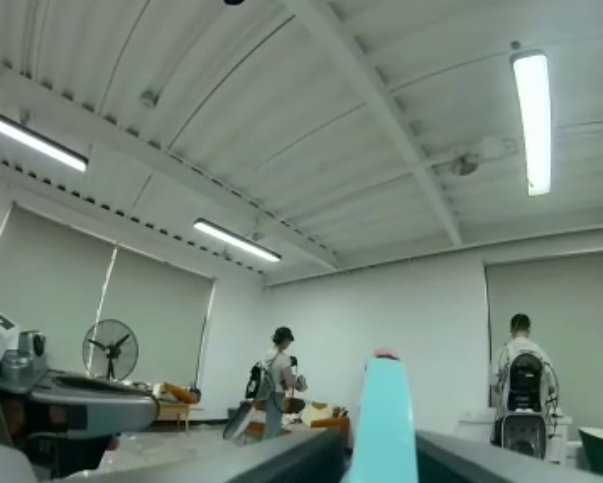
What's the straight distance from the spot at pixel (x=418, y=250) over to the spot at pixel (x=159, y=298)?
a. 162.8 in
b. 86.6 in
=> a
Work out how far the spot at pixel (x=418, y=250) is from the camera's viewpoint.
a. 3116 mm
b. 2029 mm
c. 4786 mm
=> a
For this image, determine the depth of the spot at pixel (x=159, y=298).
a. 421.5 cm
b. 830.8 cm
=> a
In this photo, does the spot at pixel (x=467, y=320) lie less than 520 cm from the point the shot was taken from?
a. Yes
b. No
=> a
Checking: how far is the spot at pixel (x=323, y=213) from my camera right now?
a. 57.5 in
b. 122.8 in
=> b
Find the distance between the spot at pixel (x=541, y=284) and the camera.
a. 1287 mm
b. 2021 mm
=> b
